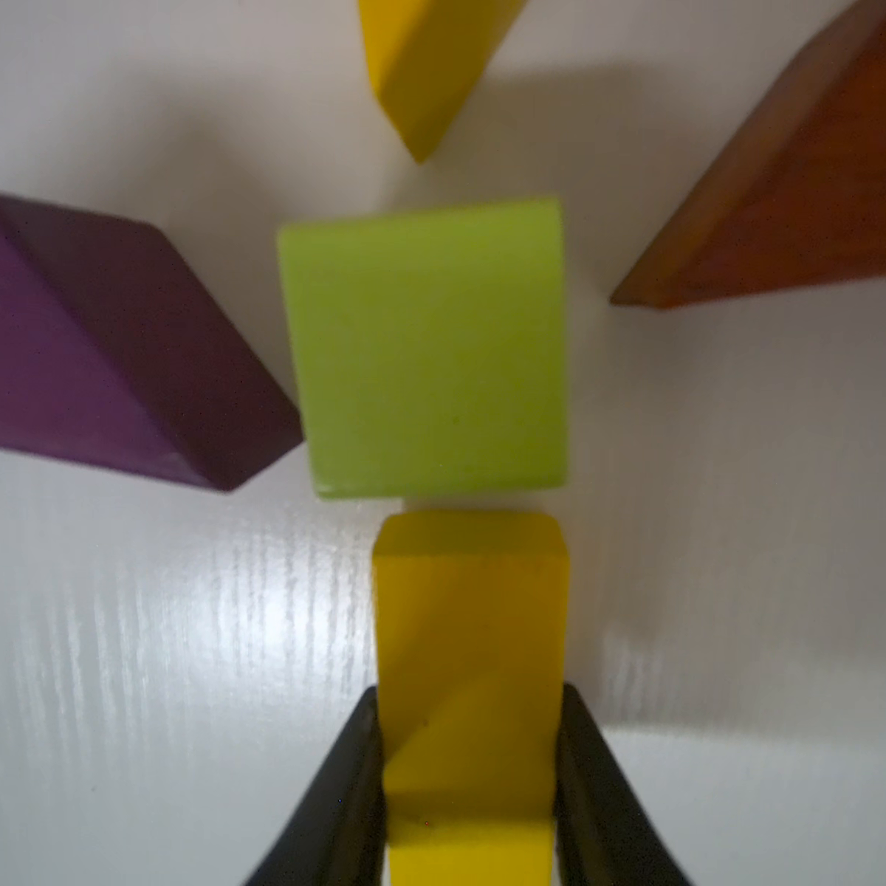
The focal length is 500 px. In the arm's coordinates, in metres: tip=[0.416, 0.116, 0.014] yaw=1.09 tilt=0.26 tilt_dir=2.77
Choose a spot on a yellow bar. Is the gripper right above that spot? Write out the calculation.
Yellow bar: pixel (441, 703)
Where the gripper would land: (466, 717)
Error right in the picture ≈ -0.003 m
Error up in the picture ≈ 0.015 m
Picture right, in the arm's axes = (cos(yaw), sin(yaw)) = (cos(1.09), sin(1.09)) = (0.462, 0.887)
Picture up, in the arm's axes = (-sin(yaw), cos(yaw)) = (-0.887, 0.462)
Move = error right × picture right + error up × picture up = -0.003 × (0.462, 0.887) + 0.015 × (-0.887, 0.462) = (-0.015, 0.004) m
Goal = tip + move = (0.416, 0.116) + (-0.015, 0.004) = (0.401, 0.120) m
Length of the move = √((-0.015)² + 0.004²) = 0.016 m
Lined up (within 0.02 m)? 0.016 < 0.02, so yes
